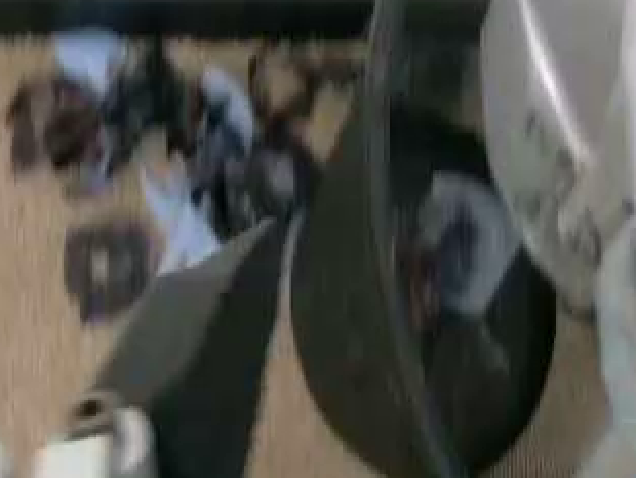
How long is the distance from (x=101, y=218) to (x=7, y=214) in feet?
0.206

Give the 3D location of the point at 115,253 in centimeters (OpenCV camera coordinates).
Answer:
(-14.5, 0.8, 50.9)

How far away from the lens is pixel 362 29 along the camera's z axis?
59.2 centimetres

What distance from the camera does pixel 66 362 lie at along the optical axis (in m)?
0.480

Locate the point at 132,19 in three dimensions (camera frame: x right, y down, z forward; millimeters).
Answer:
(-144, -130, 551)

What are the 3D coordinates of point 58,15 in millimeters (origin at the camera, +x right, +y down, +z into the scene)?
(-195, -128, 540)

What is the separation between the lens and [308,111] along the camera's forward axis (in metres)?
0.576

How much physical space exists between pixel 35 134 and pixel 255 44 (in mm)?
180

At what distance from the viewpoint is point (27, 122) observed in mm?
529

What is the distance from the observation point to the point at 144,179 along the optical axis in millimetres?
530

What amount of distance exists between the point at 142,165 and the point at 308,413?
19.2cm

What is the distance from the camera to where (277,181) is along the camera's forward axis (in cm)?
53.2

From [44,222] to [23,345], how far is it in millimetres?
70

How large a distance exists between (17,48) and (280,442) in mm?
306

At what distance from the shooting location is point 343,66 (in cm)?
59.4

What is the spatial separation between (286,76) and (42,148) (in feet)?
0.636

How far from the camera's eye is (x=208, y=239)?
504mm

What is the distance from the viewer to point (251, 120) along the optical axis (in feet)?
1.813
